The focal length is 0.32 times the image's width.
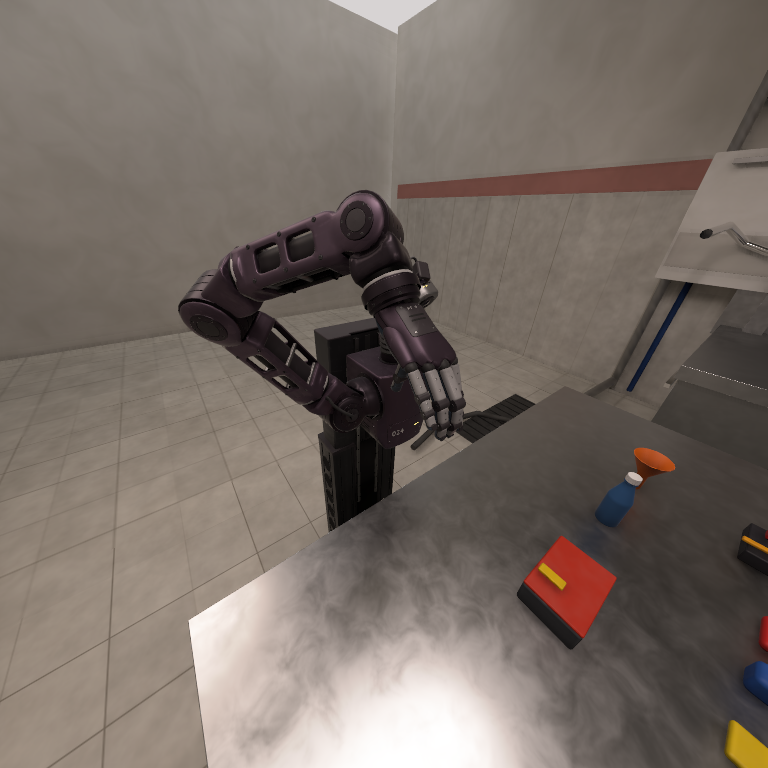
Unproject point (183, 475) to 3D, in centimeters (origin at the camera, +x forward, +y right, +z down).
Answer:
(192.6, -136.5, 62.3)

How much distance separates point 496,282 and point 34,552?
4.72 meters

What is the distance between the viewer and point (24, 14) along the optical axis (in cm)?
245.1

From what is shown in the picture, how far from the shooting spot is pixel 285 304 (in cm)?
486.5

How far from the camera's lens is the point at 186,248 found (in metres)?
3.76

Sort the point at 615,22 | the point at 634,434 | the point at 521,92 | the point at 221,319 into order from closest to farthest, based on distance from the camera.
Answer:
1. the point at 221,319
2. the point at 634,434
3. the point at 615,22
4. the point at 521,92

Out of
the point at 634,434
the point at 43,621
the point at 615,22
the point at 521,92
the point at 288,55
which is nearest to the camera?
the point at 634,434

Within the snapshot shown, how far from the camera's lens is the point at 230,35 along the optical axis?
320.6 centimetres

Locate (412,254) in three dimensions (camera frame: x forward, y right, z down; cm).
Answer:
(498.5, 50.2, -228.3)

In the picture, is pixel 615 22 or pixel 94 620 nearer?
pixel 94 620

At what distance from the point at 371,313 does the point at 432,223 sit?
16.033 feet

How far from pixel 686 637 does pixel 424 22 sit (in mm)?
6085

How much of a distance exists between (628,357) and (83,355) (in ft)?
20.13

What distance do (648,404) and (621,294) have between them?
3.827 ft

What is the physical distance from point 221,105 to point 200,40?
1.686 feet

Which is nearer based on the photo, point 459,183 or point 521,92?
point 521,92

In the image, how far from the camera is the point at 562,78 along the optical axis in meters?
2.77

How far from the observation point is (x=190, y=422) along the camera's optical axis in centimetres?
240.7

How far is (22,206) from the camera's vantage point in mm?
2858

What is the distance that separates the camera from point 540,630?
21.11 inches

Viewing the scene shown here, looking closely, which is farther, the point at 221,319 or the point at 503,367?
the point at 503,367

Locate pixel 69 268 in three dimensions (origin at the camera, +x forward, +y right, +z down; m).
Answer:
(3.221, -3.582, -1.315)

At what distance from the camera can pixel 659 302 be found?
265.9cm
